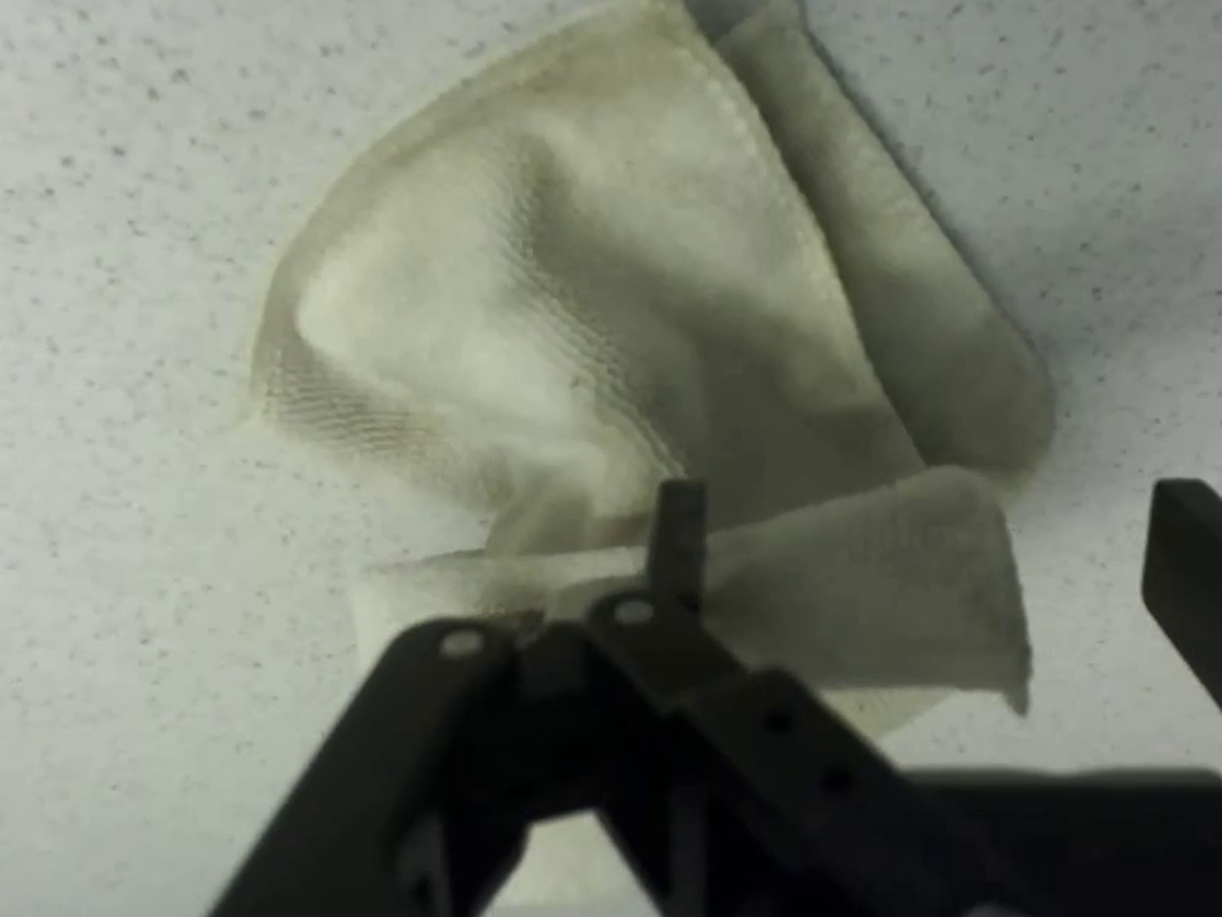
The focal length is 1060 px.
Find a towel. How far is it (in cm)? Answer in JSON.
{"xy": [625, 287], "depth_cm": 21.1}
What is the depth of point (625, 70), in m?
0.191
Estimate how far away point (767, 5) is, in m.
0.190
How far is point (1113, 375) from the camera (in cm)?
25.8
